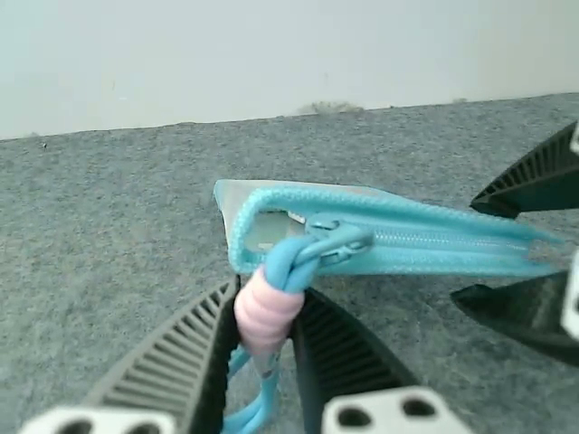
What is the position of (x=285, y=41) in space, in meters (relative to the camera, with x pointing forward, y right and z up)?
(0.425, -0.002, 0.184)

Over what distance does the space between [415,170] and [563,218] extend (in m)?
0.120

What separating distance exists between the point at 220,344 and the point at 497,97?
0.486 m

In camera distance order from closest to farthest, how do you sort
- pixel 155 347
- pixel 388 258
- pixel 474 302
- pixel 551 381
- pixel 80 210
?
1. pixel 155 347
2. pixel 388 258
3. pixel 474 302
4. pixel 551 381
5. pixel 80 210

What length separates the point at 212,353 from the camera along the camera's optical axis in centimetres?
9.5

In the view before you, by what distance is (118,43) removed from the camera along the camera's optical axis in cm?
41.6

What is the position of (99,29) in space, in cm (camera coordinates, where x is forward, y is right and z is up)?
(40.5, -18.6, 18.7)

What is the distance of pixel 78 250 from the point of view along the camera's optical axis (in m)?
0.322

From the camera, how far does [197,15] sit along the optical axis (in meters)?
0.402

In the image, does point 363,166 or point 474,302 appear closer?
point 474,302

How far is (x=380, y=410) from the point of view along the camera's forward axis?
0.245 feet

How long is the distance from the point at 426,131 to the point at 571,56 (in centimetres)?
19.0

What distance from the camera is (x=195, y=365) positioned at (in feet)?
0.299

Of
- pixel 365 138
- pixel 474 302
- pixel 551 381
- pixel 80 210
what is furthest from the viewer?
pixel 365 138

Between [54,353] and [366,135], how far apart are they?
1.100ft

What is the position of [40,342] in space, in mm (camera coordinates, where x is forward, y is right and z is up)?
(256, -155, -78)

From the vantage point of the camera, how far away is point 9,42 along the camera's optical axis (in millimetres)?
406

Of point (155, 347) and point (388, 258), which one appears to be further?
point (388, 258)

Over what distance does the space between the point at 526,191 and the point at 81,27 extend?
42.1 cm

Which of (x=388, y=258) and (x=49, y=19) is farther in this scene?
(x=49, y=19)

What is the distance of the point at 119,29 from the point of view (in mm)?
406

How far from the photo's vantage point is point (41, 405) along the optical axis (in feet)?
0.733

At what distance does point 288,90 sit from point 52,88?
0.254 meters
